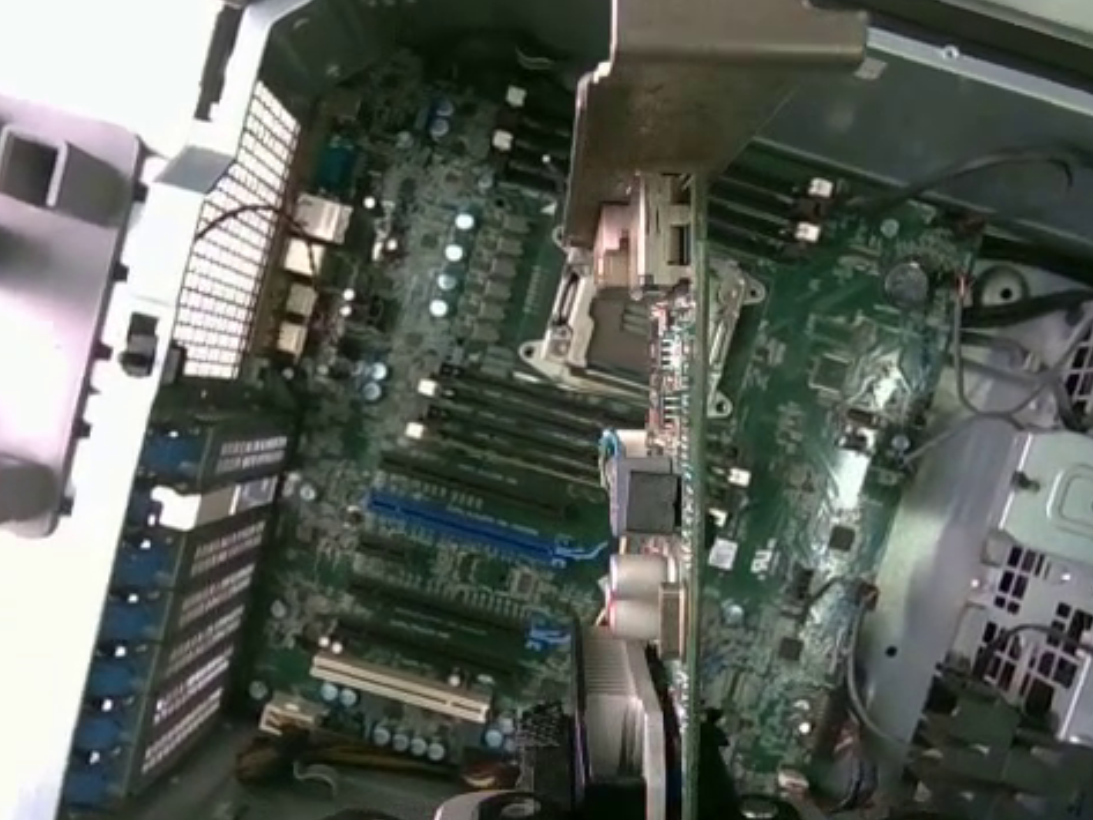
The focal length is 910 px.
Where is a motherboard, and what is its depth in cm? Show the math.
Position in the image: (444, 548)
Endpoints: (288, 366), (888, 520)
Size in the image = √((888 − 288)² + (520 − 366)²) = 619 px
Physical size ≈ 29.3 cm
Distance = focal length × physical size ÷ size in the image = 910 × 29.3 ÷ 619 = 43.1 cm
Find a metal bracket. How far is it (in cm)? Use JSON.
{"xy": [717, 35], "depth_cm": 8.6}
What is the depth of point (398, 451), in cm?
43.1
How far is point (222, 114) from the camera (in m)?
0.289
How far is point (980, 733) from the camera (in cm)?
37.3
